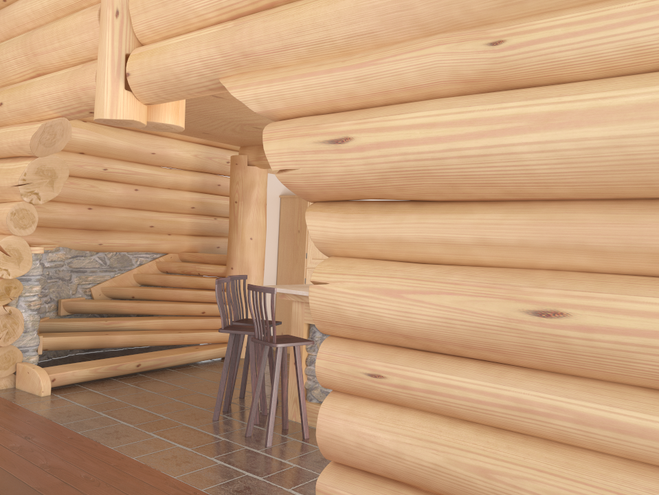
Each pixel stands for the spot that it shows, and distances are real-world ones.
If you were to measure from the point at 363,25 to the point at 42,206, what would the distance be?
600cm

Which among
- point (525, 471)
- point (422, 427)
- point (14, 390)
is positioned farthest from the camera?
point (14, 390)

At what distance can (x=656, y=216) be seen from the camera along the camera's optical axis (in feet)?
8.04

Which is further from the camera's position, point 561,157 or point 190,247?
point 190,247

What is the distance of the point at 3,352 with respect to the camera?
6343mm

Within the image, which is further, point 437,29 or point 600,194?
point 437,29

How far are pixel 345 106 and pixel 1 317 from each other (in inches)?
186

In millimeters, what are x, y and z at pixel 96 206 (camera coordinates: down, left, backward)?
(-567, 3231, -8431)

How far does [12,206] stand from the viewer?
244 inches

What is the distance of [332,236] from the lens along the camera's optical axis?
137 inches

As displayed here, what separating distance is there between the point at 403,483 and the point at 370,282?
1077mm

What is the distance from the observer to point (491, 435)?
2807mm

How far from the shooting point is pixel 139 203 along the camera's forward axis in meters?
8.90

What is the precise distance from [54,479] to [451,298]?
121 inches

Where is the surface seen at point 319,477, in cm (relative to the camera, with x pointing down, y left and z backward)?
(129, 5, -341)

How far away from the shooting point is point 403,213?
322 cm

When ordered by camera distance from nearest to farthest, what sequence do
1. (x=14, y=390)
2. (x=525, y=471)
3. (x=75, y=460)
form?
1. (x=525, y=471)
2. (x=75, y=460)
3. (x=14, y=390)

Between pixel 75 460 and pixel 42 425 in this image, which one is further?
pixel 42 425

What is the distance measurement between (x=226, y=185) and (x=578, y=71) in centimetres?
799

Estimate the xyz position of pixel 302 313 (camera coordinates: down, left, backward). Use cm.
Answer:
(62, 25, -574)

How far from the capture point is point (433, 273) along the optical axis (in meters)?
3.01

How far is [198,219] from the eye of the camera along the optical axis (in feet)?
31.9

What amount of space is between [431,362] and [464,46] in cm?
154
